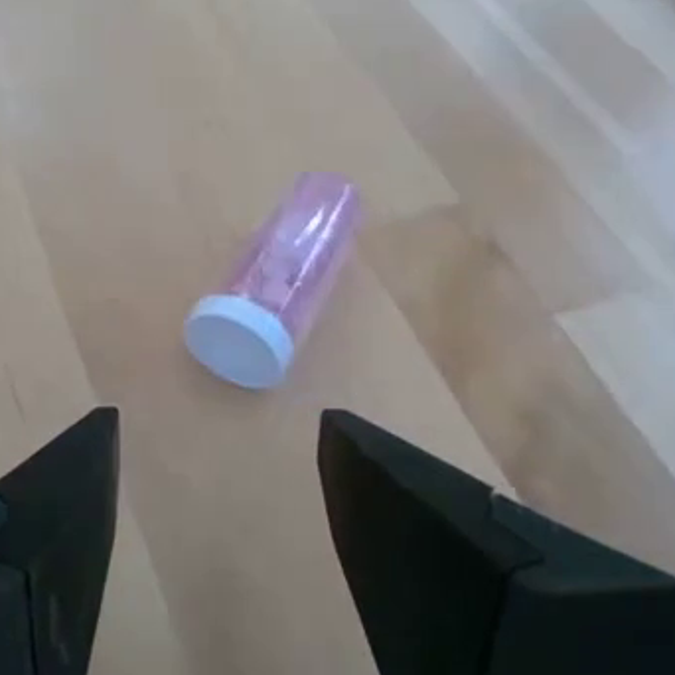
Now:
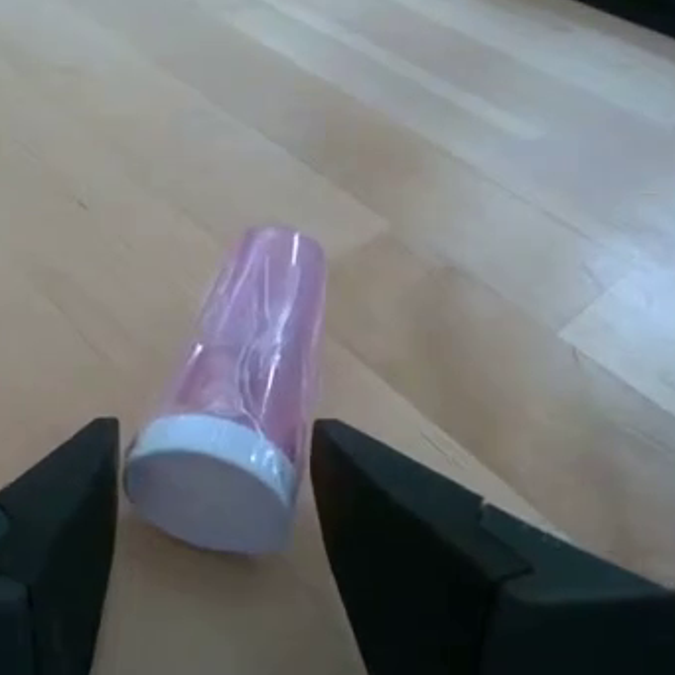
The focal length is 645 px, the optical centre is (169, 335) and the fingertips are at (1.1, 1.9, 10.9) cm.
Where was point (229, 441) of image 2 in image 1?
[257, 319]
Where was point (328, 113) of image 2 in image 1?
[458, 100]
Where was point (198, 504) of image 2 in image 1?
[228, 353]
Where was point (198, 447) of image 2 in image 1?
[235, 318]
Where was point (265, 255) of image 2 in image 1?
[317, 194]
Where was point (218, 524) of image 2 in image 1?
[239, 367]
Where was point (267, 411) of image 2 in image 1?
[288, 305]
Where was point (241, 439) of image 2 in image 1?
[266, 319]
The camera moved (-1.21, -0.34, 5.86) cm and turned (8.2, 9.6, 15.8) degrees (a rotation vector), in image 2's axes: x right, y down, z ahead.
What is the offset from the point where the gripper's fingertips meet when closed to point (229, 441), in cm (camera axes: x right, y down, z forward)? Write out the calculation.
Match in image 1: (257, 319)
Lens distortion: small
Without the rotation = (257, 319) rotated by (-8.2, -9.6, -15.8) degrees = (155, 402)
Disparity in x = 155 − 229 = -74 px
Pixels from centre = 155 − 169 = -14 px
Depth = (focal length × move right − pixels from centre × move ahead) ÷ disparity = (645 × (-1.21) − (-14) × 5.86) ÷ (-74) = (-780.45 − (-82.04)) ÷ (-74) = -698.41 ÷ (-74) = 9.4 cm
Right of the camera = (x − centre x) × depth ÷ focal length = (229 − 169) × 9.4 ÷ 645 = 0.9 cm
Down from the camera = (y − centre y) × depth ÷ focal length = (441 − 335) × 9.4 ÷ 645 = 1.5 cm
Offset = (right, down, depth) − fingertips = (0.9, 1.5, 9.4) − (1.1, 1.9, 10.9) = (-0.2, -0.4, -1.5) cm
Would the fingertips close on that exact spot? yes
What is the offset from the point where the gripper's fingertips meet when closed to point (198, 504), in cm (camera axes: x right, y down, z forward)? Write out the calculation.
Match in image 1: (228, 353)
Lens distortion: small
Without the rotation = (228, 353) rotated by (-8.2, -9.6, -15.8) degrees = (136, 443)
Disparity in x = 136 − 198 = -62 px
Pixels from centre = 136 − 169 = -33 px
Depth = (focal length × move right − pixels from centre × move ahead) ÷ disparity = (645 × (-1.21) − (-33) × 5.86) ÷ (-62) = (-780.45 − (-193.38)) ÷ (-62) = -587.07 ÷ (-62) = 9.5 cm
Right of the camera = (x − centre x) × depth ÷ focal length = (198 − 169) × 9.5 ÷ 645 = 0.4 cm
Down from the camera = (y − centre y) × depth ÷ focal length = (504 − 335) × 9.5 ÷ 645 = 2.5 cm
Offset = (right, down, depth) − fingertips = (0.4, 2.5, 9.5) − (1.1, 1.9, 10.9) = (-0.7, 0.6, -1.4) cm
Would the fingertips close on that exact spot? yes
